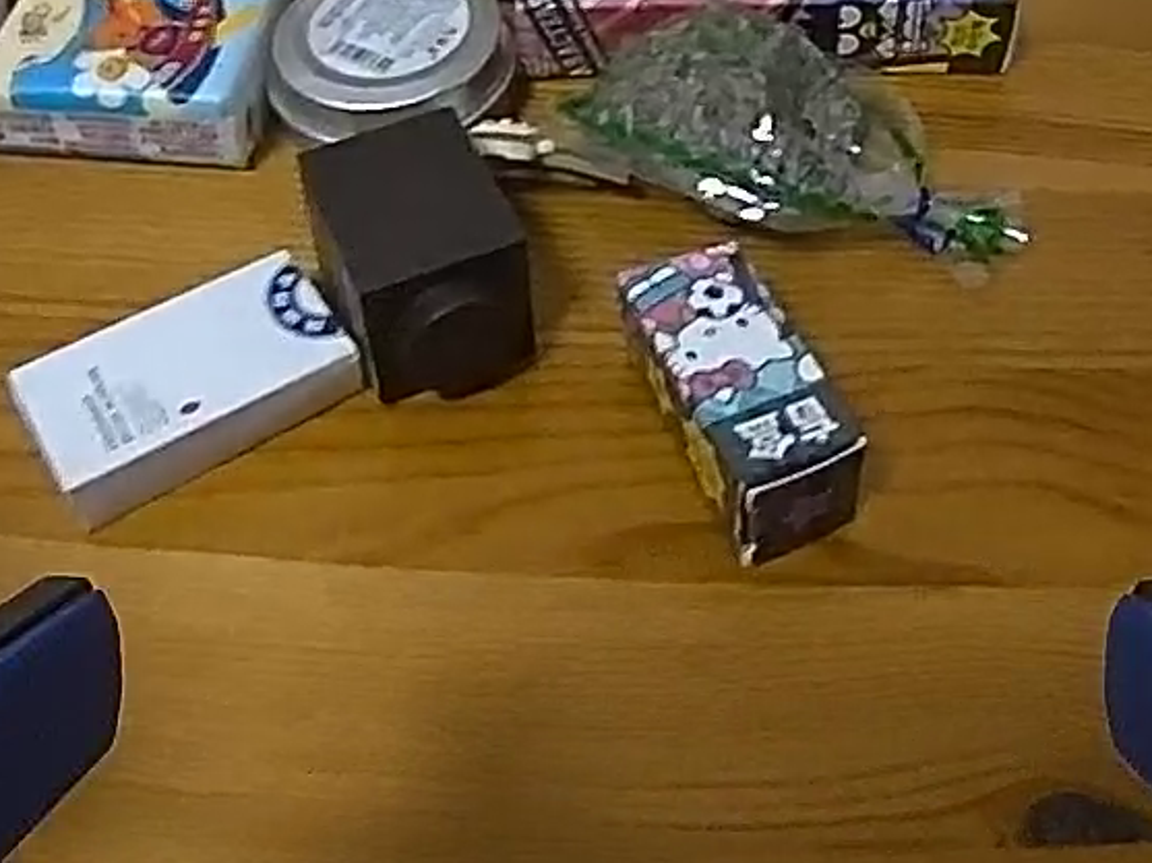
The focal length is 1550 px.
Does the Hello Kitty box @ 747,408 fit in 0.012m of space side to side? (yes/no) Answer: no
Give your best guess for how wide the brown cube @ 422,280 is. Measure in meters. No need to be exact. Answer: Width-wise, the brown cube @ 422,280 comes in at 0.04m.
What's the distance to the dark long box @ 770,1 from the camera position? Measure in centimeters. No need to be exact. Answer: In camera coordinates, the dark long box @ 770,1 has a depth of 33cm.
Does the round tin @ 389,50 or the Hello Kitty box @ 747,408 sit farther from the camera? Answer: Of the two, the round tin @ 389,50 and the Hello Kitty box @ 747,408, the farther is the round tin.
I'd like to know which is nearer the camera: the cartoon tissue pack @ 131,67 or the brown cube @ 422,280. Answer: Comparing the cartoon tissue pack @ 131,67 with the brown cube @ 422,280, the nearer to the camera is the brown cube.
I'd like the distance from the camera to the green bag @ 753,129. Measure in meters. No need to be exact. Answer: Relative to the camera, the green bag @ 753,129 sits at a depth of 0.30m.
